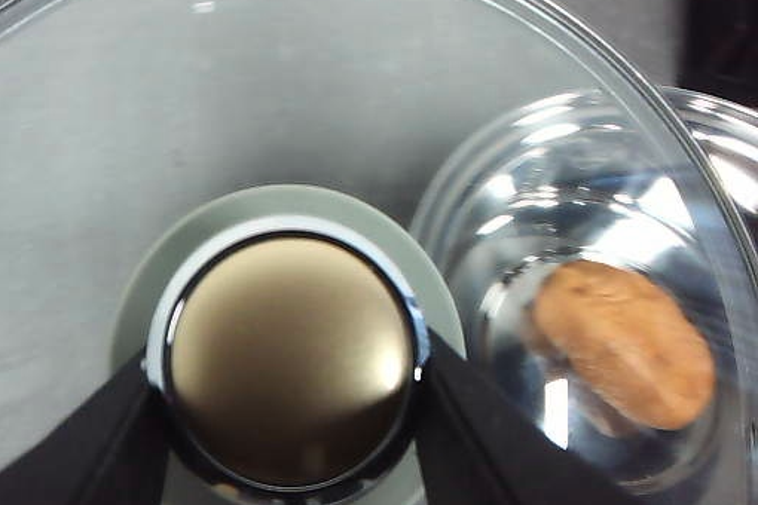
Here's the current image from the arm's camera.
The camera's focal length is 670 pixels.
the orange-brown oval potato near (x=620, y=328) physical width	5.9 centimetres
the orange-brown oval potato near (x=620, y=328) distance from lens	33.2 centimetres
